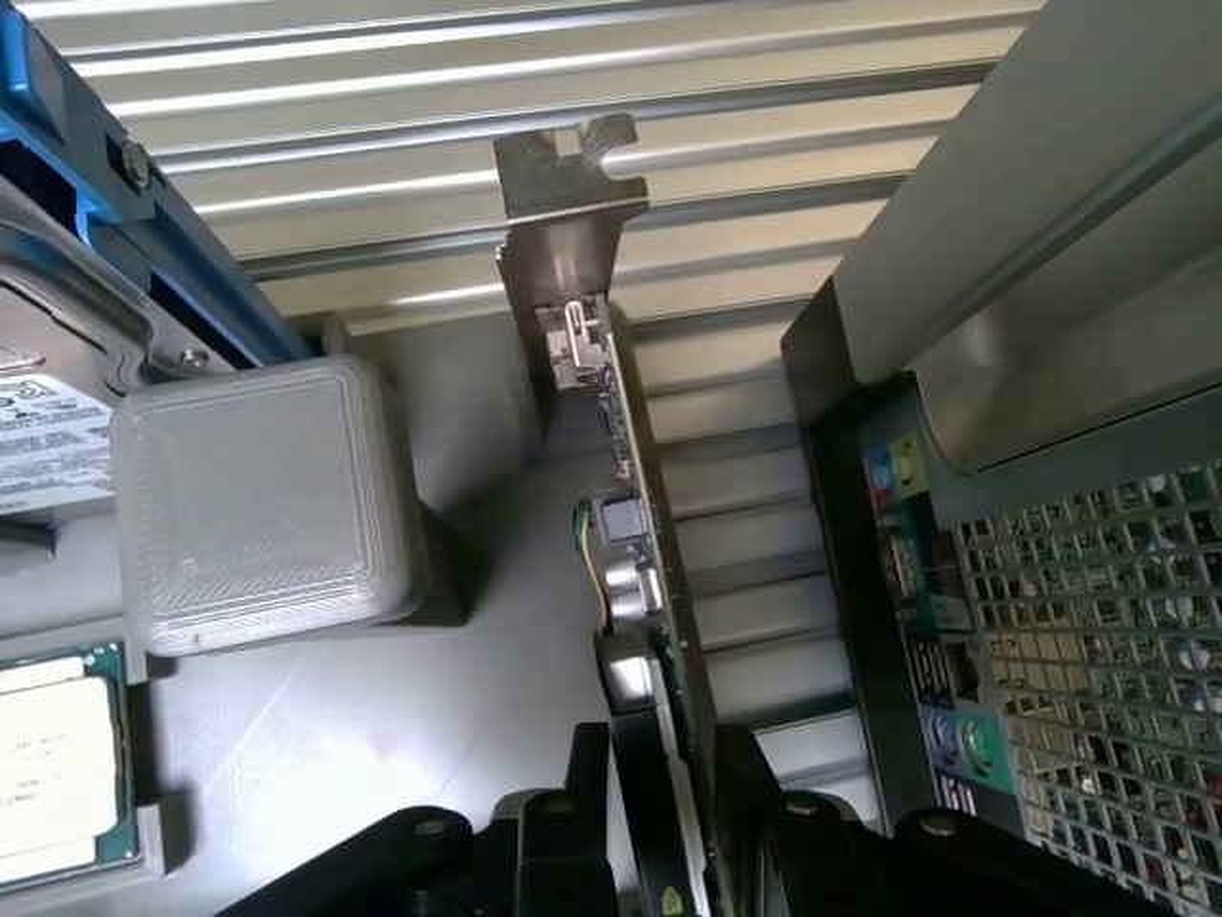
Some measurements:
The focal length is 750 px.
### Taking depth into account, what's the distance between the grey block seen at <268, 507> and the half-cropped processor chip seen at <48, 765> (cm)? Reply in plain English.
The grey block seen at <268, 507> and the half-cropped processor chip seen at <48, 765> sit about 16.5 cm from each other.

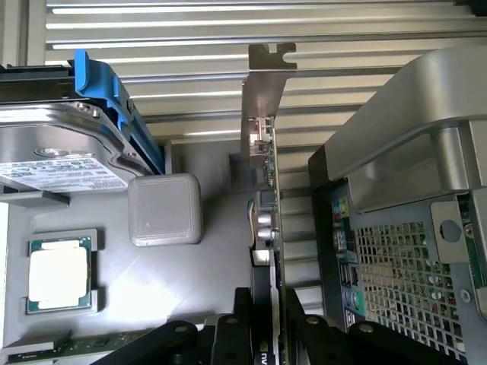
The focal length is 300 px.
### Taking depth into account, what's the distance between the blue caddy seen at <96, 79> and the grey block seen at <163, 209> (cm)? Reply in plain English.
The blue caddy seen at <96, 79> and the grey block seen at <163, 209> sit about 5.8 cm from each other.

